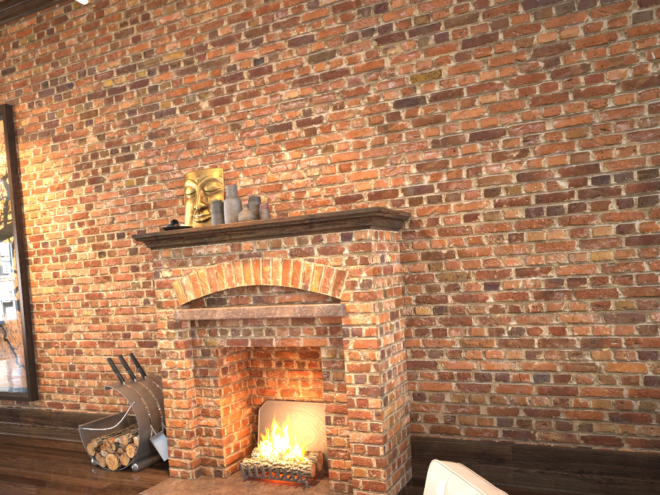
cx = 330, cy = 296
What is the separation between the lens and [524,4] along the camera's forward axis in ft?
11.8

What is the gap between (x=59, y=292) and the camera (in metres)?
5.65

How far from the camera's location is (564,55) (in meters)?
3.53

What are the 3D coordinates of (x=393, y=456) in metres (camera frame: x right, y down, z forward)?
(0.42, 1.07, 3.81)

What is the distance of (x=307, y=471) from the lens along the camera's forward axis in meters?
4.06

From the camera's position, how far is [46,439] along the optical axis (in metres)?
5.81

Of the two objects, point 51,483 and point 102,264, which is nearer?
point 51,483

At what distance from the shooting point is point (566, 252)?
11.8 feet

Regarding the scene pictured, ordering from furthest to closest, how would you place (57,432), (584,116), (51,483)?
(57,432) → (51,483) → (584,116)

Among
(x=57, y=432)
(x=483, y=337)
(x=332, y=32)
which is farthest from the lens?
(x=57, y=432)

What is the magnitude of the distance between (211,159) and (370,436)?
261 cm

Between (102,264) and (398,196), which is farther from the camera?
(102,264)

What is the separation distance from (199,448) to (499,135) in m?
3.16

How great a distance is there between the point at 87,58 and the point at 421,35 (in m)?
3.20

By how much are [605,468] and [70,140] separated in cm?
525

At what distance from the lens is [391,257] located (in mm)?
3923

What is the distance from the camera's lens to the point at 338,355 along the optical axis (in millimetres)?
3858

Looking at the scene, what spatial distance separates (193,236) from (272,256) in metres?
0.66

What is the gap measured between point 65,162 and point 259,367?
283cm

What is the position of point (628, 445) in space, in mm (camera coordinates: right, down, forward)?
(1842, 921, 3524)

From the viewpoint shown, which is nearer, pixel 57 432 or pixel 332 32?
pixel 332 32

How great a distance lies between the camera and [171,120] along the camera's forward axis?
193 inches

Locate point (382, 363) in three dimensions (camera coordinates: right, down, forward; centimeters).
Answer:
(34, 43, 369)
